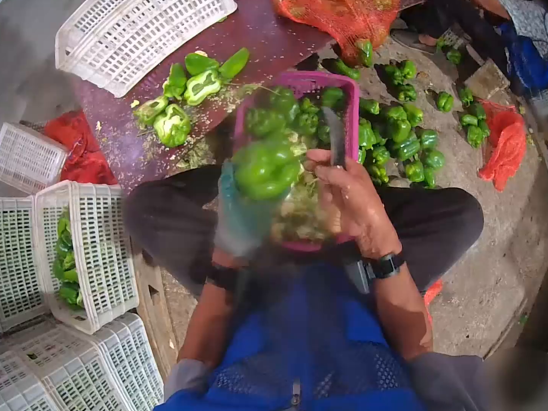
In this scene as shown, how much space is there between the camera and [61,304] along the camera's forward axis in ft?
1.927

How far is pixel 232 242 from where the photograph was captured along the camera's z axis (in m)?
0.380

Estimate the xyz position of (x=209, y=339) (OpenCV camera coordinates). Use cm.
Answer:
(-10.8, 22.3, 33.6)

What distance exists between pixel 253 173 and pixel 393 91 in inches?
35.17

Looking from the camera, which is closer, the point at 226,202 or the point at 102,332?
the point at 226,202

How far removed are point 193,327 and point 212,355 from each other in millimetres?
60

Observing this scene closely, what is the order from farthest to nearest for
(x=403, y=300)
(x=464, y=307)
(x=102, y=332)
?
(x=464, y=307)
(x=102, y=332)
(x=403, y=300)

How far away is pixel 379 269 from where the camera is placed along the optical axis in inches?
12.96

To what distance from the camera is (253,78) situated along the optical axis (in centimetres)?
55.6

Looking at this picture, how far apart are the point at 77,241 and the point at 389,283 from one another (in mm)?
809

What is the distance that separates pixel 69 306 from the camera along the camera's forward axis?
0.605 meters

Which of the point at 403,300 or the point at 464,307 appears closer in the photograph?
the point at 403,300

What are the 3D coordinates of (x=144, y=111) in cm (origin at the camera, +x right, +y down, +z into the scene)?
(-33.8, -26.1, 52.2)

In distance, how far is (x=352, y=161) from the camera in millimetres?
361

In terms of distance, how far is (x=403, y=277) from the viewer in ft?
1.056

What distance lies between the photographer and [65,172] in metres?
0.832

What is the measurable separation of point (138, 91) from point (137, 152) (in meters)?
0.217

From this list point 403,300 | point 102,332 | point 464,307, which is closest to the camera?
point 403,300

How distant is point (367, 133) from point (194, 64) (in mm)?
584

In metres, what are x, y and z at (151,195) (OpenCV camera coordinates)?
(-0.258, -0.026, 0.451)

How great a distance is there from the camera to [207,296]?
36.8 centimetres

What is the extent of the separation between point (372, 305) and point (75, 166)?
1.341 metres
